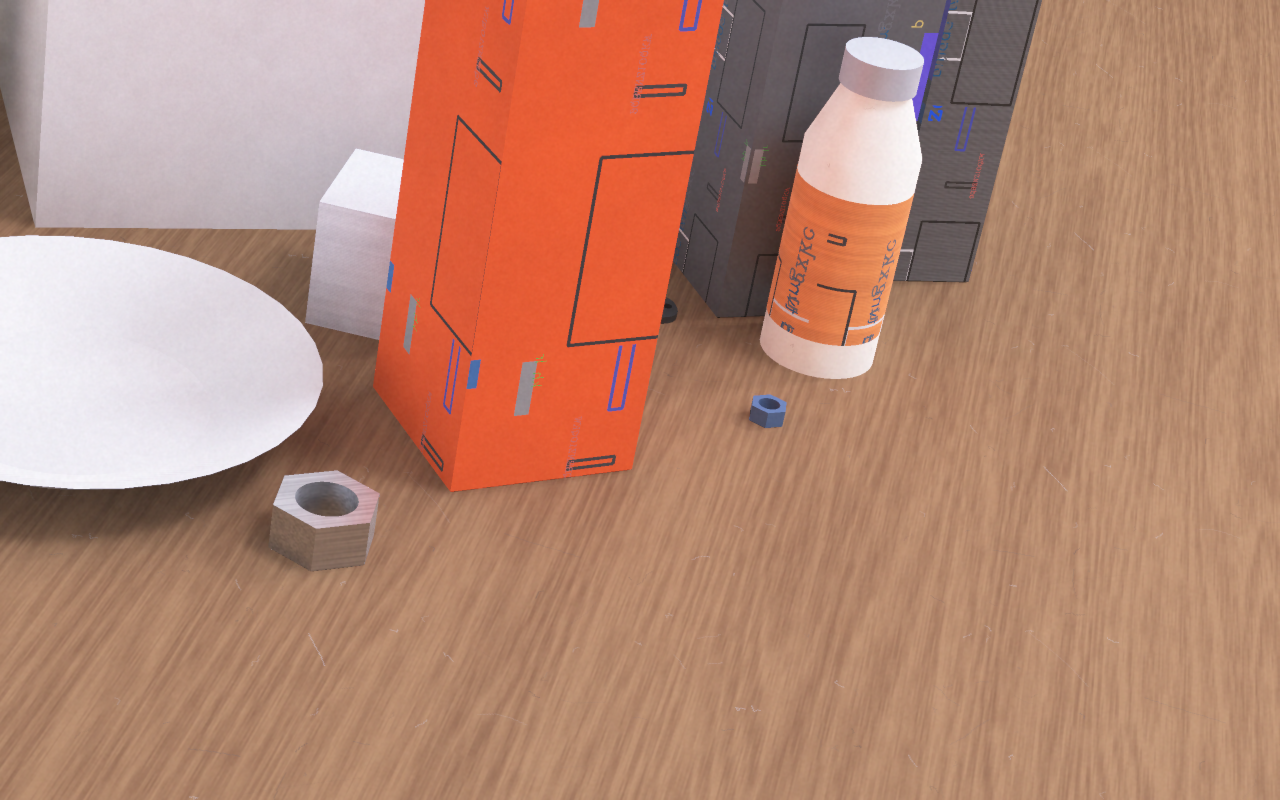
From the viewpoint of this photo, the nut at pixel (323, 520) is 83.7 cm away.
The segment joining the nut at pixel (323, 520) and the bottle at pixel (847, 216) has a length of 25.5 cm.
Along the camera's viewing axis, the bottle at pixel (847, 216) is 97.9 cm out.
Relative to the camera, pixel (746, 239) sits at a depth of 102.7 cm.
The camera sees pixel (103, 391) at a depth of 90.7 cm.
The depth at pixel (5, 106) is 109.9 cm.
The camera's distance to pixel (999, 43) is greater than its distance to pixel (569, 20) by 23.5 cm.
